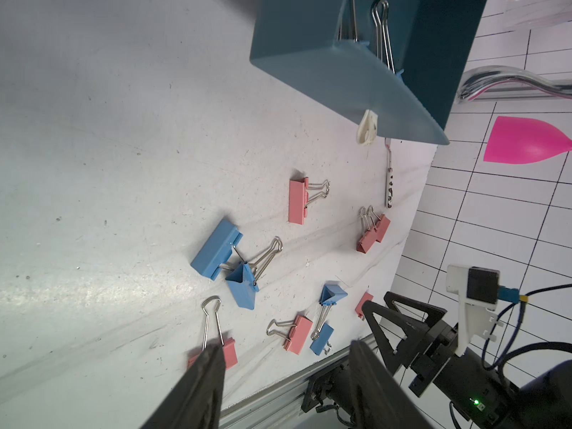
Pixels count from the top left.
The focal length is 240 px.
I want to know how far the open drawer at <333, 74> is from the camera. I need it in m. Around 0.123 meters.
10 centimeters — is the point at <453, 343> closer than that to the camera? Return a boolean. false
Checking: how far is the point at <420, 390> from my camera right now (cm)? About 24.3 centimeters.
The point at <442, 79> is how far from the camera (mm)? It's roughly 228 millimeters from the lens.
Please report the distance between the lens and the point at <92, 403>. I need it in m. The depth is 0.188 meters.
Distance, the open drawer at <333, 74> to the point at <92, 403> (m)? It's about 0.283 meters.
